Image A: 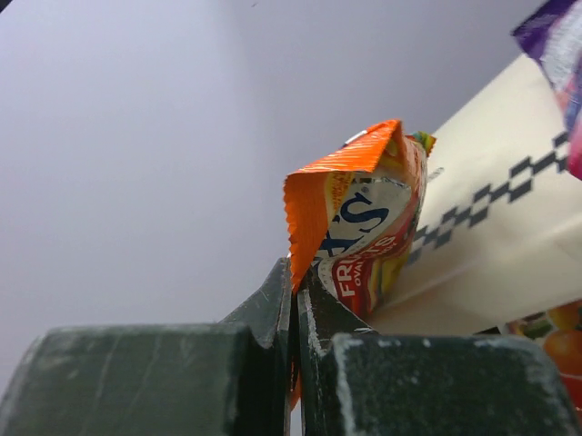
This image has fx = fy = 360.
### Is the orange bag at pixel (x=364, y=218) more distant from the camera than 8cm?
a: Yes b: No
a: Yes

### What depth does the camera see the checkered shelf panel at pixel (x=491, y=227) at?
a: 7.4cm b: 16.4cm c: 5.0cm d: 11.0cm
b: 16.4cm

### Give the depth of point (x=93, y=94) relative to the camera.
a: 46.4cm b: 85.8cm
a: 46.4cm

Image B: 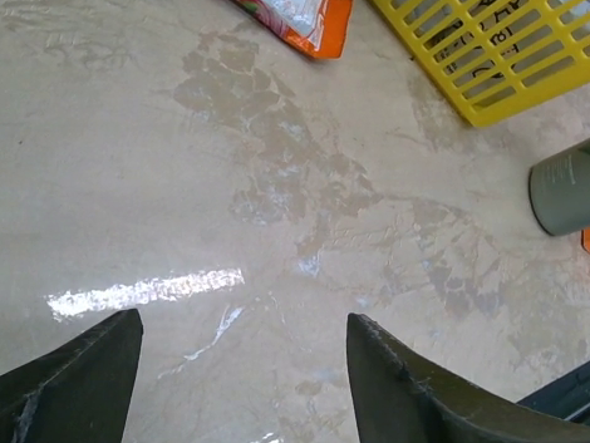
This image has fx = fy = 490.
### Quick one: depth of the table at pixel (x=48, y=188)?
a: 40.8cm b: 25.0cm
b: 25.0cm

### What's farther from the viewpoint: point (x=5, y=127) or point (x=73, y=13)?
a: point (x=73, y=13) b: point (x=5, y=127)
a: point (x=73, y=13)

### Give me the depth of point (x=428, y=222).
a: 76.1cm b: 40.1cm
b: 40.1cm

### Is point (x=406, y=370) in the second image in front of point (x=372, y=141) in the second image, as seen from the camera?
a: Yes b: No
a: Yes

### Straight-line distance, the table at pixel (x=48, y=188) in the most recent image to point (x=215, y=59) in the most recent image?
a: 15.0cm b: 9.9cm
a: 15.0cm

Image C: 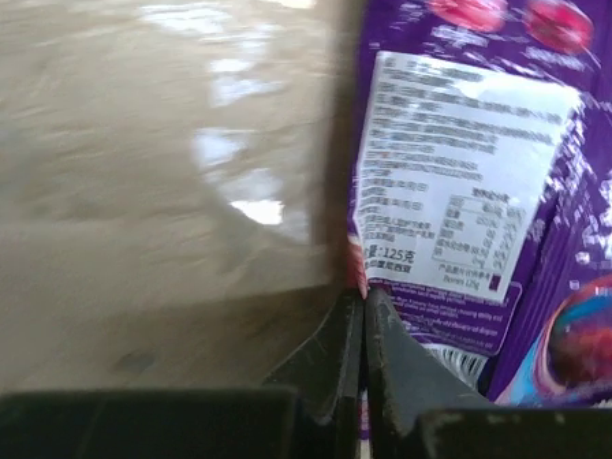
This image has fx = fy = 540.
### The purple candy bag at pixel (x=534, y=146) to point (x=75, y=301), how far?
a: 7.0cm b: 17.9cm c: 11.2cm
c: 11.2cm

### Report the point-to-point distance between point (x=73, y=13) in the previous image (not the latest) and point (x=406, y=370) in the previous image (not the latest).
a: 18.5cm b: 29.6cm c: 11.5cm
b: 29.6cm

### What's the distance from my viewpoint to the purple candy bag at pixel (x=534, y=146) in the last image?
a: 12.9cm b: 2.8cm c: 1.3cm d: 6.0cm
a: 12.9cm

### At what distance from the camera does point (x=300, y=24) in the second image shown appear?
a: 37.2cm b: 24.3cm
a: 37.2cm

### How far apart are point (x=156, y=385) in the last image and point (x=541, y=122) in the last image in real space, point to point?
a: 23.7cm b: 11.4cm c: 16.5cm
b: 11.4cm

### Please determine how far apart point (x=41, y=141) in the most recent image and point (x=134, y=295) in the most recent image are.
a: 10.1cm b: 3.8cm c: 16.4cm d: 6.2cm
b: 3.8cm

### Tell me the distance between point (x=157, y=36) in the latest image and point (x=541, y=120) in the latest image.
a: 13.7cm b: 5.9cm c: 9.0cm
c: 9.0cm

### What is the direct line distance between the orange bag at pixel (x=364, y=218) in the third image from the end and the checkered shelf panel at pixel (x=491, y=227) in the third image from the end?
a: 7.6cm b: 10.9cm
a: 7.6cm

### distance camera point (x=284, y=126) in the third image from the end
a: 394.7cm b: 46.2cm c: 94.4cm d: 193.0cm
b: 46.2cm

